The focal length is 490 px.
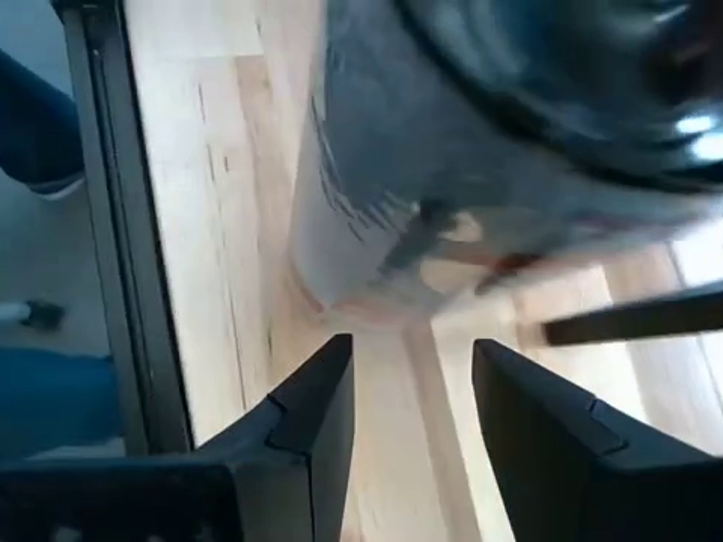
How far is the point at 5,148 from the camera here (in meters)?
0.716

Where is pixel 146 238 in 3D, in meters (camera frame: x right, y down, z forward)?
(-0.079, -0.012, 0.182)

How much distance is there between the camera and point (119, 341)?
173 mm

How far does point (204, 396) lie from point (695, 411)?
0.213m

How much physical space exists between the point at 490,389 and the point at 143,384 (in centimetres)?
13.0

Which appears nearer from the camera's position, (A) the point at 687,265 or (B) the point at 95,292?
(A) the point at 687,265

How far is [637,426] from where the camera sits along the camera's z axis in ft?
0.214

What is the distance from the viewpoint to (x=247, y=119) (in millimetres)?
200

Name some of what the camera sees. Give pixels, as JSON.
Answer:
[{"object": "loose can", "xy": [387, 196]}]

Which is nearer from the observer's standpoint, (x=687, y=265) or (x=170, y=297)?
(x=170, y=297)

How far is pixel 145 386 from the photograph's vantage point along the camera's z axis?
173 mm

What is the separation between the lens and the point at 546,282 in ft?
0.696

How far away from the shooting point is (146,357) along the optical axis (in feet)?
0.573

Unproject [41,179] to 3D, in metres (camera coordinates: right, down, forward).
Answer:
(-0.551, -0.157, 0.856)

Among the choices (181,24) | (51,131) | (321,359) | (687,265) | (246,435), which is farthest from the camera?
(51,131)

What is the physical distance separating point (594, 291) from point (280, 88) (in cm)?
16.4

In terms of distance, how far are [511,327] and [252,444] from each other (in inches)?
6.43

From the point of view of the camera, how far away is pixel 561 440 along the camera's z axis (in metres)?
0.066
